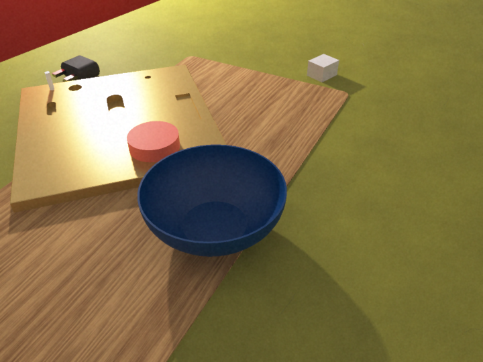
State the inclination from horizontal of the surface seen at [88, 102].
0 degrees
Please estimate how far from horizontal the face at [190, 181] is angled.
45 degrees
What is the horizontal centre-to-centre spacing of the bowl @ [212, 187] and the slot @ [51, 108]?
24.0 centimetres
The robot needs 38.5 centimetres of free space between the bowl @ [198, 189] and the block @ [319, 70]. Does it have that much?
nope
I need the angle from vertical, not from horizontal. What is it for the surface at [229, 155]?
12 degrees
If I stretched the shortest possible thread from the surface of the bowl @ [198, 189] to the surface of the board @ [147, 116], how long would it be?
2.0 centimetres
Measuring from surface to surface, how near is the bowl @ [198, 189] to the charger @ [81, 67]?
23.5 centimetres
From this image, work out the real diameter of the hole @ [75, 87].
1.5 centimetres
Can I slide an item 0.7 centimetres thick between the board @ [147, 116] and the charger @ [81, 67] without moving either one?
nope
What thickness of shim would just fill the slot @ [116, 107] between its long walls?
1.7 centimetres
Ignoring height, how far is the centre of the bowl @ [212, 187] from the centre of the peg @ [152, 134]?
10.9 centimetres
